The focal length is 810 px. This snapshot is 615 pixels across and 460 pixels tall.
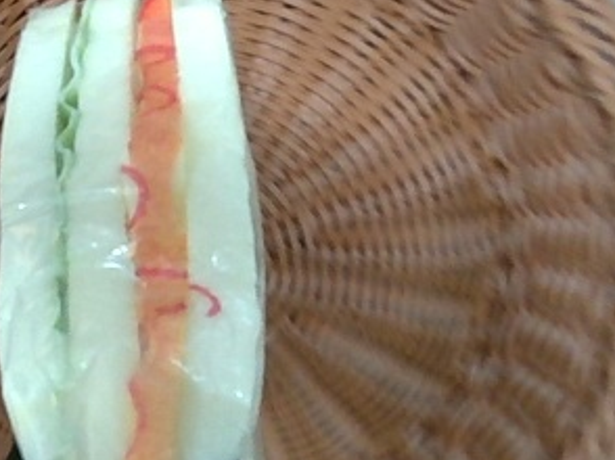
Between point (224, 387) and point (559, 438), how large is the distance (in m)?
0.175

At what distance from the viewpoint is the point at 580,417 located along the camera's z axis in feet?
0.901

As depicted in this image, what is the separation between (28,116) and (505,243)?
0.192 meters

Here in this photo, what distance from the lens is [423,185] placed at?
0.290m

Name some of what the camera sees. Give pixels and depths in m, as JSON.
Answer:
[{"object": "reddish-brown wicker basket", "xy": [440, 80], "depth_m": 0.282}, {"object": "sandwich", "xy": [126, 310], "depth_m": 0.137}]

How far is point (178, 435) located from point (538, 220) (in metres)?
0.184

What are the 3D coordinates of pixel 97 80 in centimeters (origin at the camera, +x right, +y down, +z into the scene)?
(-4.1, -2.9, 15.2)

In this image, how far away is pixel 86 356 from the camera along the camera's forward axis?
0.439ft

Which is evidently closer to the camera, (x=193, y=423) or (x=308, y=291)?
(x=193, y=423)

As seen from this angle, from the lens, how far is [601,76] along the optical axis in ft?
0.791

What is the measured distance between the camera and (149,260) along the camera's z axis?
5.52 inches

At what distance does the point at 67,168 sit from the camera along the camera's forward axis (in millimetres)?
144

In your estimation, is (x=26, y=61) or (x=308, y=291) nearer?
(x=26, y=61)

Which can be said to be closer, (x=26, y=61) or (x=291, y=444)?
(x=26, y=61)

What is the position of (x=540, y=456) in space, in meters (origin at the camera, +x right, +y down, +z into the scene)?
(0.075, 0.074, 0.281)

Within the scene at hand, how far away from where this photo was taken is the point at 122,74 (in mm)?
152

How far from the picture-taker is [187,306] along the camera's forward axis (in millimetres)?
139

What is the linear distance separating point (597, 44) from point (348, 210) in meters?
0.096
